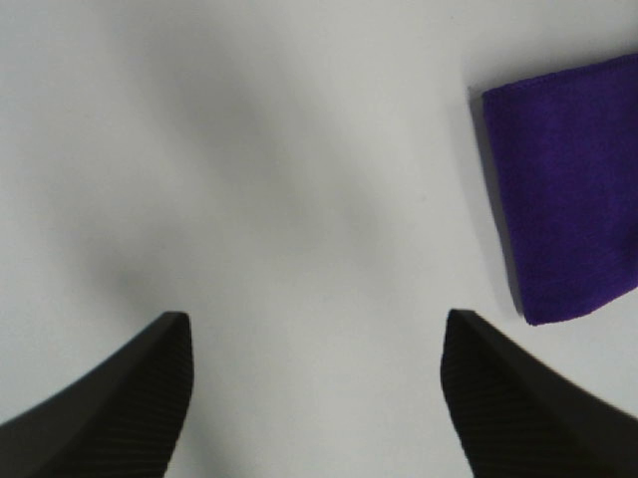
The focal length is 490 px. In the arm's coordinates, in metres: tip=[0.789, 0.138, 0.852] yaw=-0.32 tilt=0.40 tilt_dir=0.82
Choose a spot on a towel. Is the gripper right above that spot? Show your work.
Towel: at (567, 189)
Spot straight below the gripper: (268, 278)
Error right in the image ≈ 0.160 m
Error up in the image ≈ 0.048 m
Image right, in the arm's axes = (cos(yaw), sin(yaw)) = (cos(-0.32), sin(-0.32)) = (0.949, -0.315)
Image up, in the arm's axes = (-sin(yaw), cos(yaw)) = (0.315, 0.949)
Move = error right · image right + error up · image up = 0.160 · (0.949, -0.315) + 0.048 · (0.315, 0.949) = (0.167, -0.005) m
Goal = tip + move = (0.789, 0.138) + (0.167, -0.005) = (0.956, 0.133) m
Length of the move = √(0.167² + (-0.005)²) = 0.167 m
Lined up (within 0.02 m)? 0.167 ≥ 0.02, so no
